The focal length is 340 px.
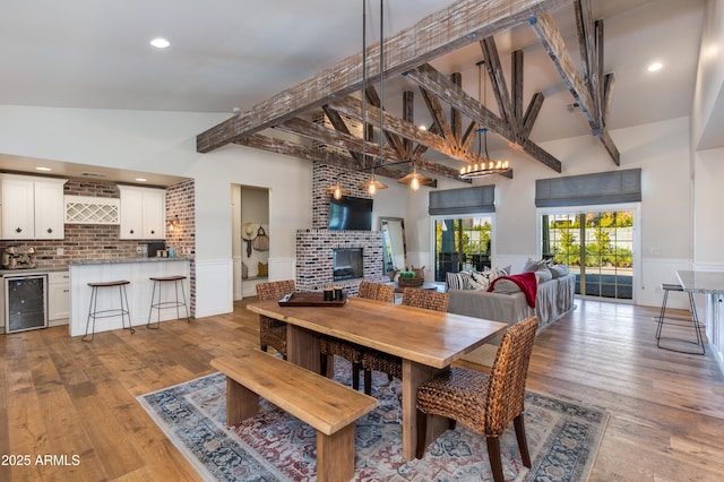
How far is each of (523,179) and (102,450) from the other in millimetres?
8410

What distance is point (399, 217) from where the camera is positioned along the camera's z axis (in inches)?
380

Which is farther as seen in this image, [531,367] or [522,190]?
[522,190]

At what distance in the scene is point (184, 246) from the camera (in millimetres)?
5781

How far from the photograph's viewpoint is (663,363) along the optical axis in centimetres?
358

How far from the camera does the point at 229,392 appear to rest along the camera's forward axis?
2422mm

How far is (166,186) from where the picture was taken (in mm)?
6188

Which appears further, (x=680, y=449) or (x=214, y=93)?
(x=214, y=93)

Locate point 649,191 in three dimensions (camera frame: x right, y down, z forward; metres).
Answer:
(5.51, -0.94, 6.48)

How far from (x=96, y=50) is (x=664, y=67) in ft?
23.3

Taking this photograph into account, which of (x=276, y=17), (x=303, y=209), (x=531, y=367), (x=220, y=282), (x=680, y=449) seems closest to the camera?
(x=680, y=449)

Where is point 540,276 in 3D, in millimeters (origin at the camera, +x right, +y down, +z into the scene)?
(2557, 511, 4859)

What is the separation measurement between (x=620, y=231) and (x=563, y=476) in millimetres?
6603

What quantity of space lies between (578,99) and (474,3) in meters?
2.21

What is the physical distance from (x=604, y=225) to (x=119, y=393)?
8388 millimetres

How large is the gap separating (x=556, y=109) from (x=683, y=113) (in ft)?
7.02

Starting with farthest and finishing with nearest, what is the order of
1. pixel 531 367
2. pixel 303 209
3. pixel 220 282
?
pixel 303 209 > pixel 220 282 > pixel 531 367

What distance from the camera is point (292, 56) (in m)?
3.71

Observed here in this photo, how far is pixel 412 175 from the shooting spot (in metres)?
3.73

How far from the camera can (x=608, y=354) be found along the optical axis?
152 inches

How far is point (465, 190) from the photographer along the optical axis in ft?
29.1

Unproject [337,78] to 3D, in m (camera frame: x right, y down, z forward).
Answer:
(-0.24, -1.59, 3.32)

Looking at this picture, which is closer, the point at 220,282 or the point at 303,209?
the point at 220,282
